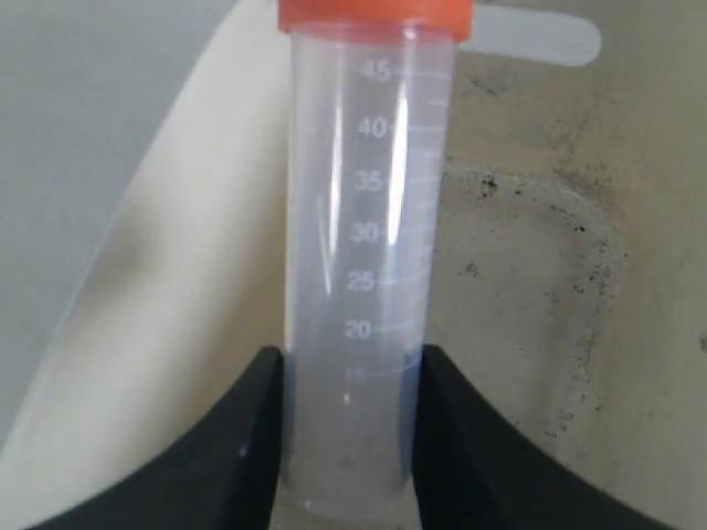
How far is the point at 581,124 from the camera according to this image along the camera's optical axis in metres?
0.229

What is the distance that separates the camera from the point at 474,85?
0.768 feet

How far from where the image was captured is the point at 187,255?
20.7 cm

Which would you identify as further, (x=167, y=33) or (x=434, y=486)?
(x=167, y=33)

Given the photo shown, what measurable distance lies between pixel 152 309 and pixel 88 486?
0.060m

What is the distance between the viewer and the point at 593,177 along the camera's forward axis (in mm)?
256

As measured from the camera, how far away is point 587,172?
256 millimetres

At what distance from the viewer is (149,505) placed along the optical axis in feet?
0.205

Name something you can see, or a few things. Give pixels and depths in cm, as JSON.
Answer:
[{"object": "orange-capped tube", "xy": [365, 220], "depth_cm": 10.0}]

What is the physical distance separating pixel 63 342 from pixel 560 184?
0.748ft

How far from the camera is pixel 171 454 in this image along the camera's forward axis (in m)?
0.076

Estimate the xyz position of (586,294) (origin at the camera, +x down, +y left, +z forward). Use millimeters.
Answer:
(24, -111, 259)

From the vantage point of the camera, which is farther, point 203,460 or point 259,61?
point 259,61

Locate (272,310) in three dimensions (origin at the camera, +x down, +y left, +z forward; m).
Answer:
(0.035, 0.040, 0.275)

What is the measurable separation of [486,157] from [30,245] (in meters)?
0.287

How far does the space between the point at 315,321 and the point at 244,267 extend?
0.143m

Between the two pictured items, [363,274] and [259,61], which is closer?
[363,274]

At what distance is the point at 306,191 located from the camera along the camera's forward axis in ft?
0.346
